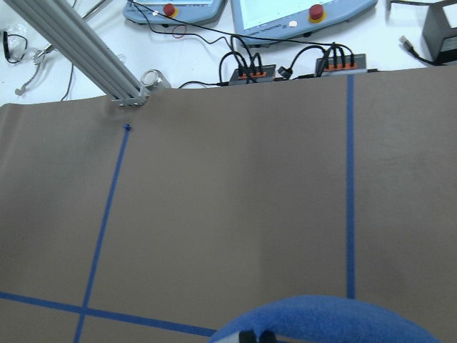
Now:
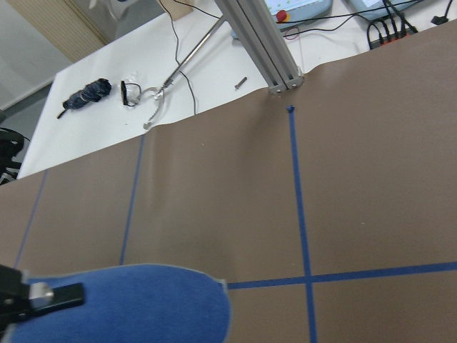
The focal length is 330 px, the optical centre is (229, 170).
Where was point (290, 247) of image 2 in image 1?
[80, 275]
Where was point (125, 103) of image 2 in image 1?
[6, 58]
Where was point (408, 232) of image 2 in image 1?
[172, 287]
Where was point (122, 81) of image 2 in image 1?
[5, 32]
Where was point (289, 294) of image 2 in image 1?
[64, 321]
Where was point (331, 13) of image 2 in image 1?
[217, 22]
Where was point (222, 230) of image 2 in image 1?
[31, 240]
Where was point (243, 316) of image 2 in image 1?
[22, 332]
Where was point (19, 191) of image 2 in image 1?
out of view
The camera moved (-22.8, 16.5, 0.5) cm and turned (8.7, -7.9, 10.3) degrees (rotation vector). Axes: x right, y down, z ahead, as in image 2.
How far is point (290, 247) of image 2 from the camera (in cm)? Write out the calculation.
Same point in image 1: (80, 275)
Lens distortion: small
With the camera's turn undone = (80, 275) rotated by (-8.7, 7.9, -10.3) degrees = (149, 349)
Disparity in x = 149 - 290 = -141 px
Pixels from centre = 149 - 229 = -80 px
Depth = (focal length * move right - pixels from centre * move ahead) / disparity = (330 * (-22.8) - (-80) * 0.5) / (-141) = (-7524 - (-40)) / (-141) = -7484 / (-141) = 53.1 cm
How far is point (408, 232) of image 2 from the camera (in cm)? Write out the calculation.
Same point in image 1: (172, 287)
Lens distortion: small
With the camera's turn undone = (172, 287) rotated by (-8.7, 7.9, -10.3) degrees = (243, 350)
Disparity in x = 243 - 408 = -165 px
Pixels from centre = 243 - 229 = 14 px
Depth = (focal length * move right - pixels from centre * move ahead) / disparity = (330 * (-22.8) - 14 * 0.5) / (-165) = (-7524 - 7) / (-165) = -7531 / (-165) = 45.6 cm
